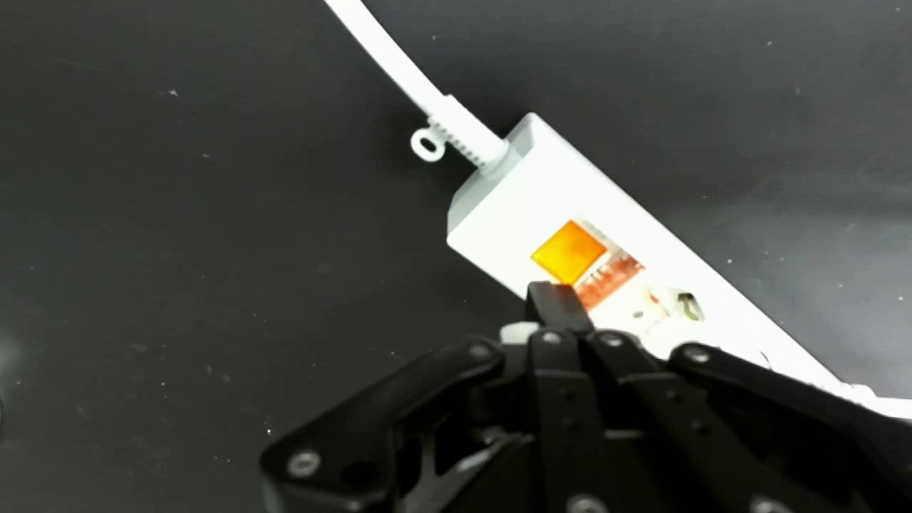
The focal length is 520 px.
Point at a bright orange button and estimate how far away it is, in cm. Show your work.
Position in the image: (571, 250)
Edges: (549, 272), (588, 233)
Size in pixels = sqrt((588 - 549)^2 + (272 - 233)^2) = 55 px
Physical size: about 2.0 cm
Distance = focal length * physical size / size in pixels = 520 * 2.0 / 55 = 18.9 cm
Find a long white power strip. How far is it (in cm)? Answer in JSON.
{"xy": [546, 223], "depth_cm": 18.5}
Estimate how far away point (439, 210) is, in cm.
22.6
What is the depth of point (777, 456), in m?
0.105
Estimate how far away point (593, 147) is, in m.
0.207
